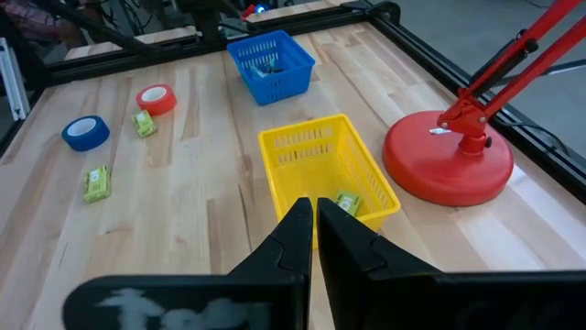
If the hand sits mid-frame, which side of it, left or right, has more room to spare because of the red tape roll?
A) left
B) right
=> B)
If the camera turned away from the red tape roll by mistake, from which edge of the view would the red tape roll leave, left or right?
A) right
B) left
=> B)
